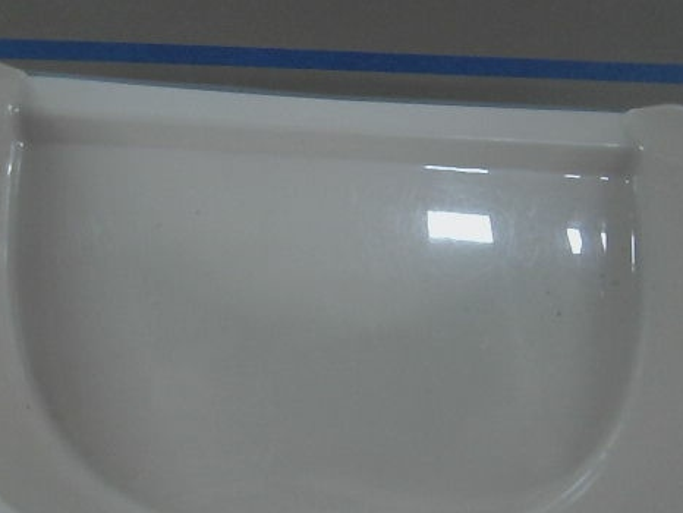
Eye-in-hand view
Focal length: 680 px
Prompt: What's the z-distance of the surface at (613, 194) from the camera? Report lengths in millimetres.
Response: 267 millimetres

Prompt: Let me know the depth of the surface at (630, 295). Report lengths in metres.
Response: 0.252 metres

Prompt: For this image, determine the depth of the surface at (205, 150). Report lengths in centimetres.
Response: 25.5 centimetres

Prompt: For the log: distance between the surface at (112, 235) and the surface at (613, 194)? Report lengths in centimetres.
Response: 18.8 centimetres

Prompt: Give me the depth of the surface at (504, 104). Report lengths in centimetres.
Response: 28.7 centimetres

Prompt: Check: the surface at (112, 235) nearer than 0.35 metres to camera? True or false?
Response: true

